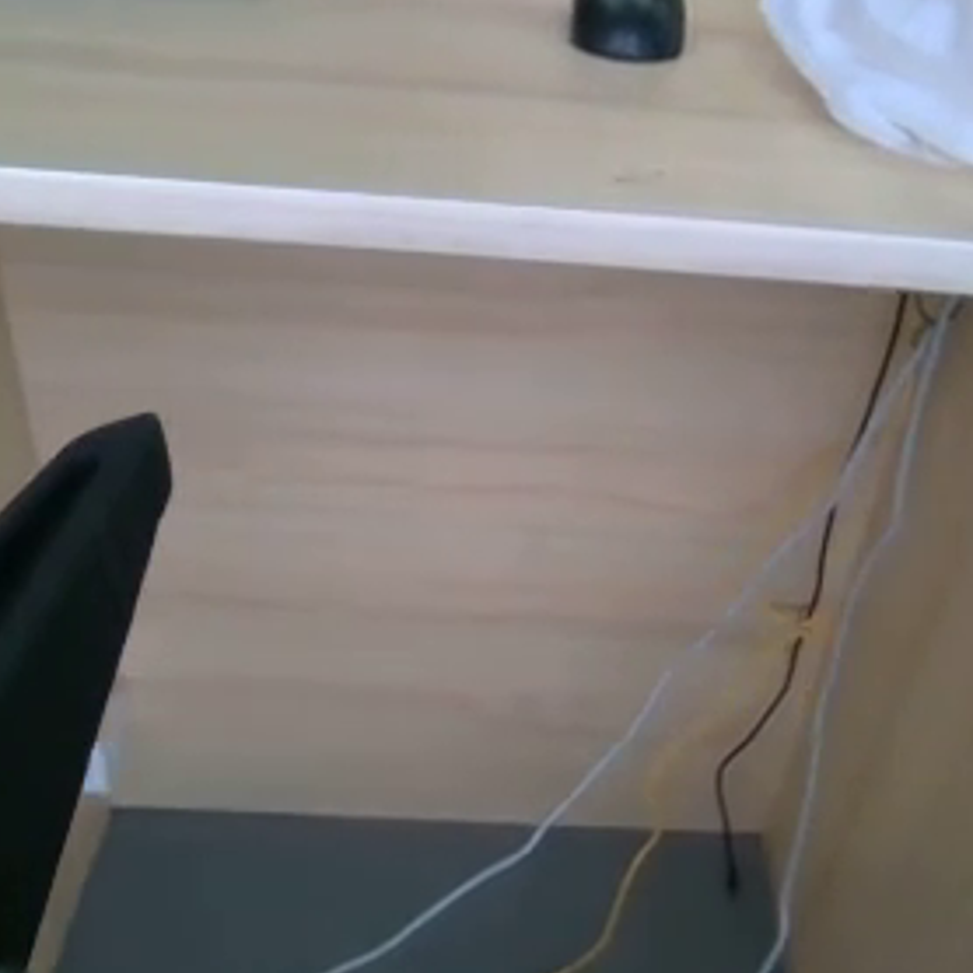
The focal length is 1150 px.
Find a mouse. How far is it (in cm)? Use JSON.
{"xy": [628, 1], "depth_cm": 50.2}
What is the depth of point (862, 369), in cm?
93.0
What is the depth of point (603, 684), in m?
1.164
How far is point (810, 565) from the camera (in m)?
1.046
